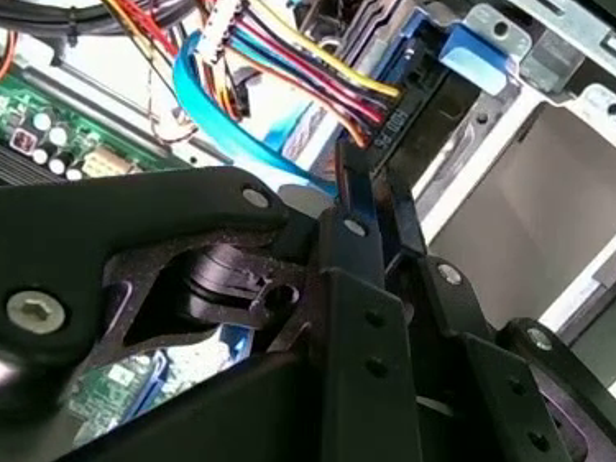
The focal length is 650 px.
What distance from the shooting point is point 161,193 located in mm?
100

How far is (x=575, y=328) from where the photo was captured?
17.4cm

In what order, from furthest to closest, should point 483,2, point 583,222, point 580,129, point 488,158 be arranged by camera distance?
point 580,129 > point 583,222 > point 488,158 > point 483,2

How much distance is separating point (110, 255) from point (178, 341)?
2.9cm

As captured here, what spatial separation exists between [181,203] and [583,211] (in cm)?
16.7

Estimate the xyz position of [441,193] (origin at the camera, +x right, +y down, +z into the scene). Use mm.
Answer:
(37, -10, 180)

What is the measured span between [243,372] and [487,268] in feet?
0.70

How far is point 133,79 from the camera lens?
31.8 cm

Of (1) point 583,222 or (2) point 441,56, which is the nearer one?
(2) point 441,56

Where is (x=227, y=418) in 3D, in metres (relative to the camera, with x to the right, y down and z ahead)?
(-0.009, 0.022, 0.075)

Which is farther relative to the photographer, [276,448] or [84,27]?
[84,27]

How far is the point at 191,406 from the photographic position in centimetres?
7.5

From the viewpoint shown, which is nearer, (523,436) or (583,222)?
(523,436)

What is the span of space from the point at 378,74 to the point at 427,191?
0.117ft

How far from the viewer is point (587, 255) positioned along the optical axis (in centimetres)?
20.6

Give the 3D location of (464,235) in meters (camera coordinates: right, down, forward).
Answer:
(0.077, 0.002, 0.319)

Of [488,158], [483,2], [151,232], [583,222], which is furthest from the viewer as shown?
[583,222]

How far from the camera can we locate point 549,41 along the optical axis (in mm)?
157

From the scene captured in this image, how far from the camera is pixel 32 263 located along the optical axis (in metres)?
0.07

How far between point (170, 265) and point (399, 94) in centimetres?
8.4

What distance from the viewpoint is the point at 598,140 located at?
0.23 m

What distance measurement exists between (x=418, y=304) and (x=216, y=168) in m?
0.04

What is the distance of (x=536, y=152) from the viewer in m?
0.29
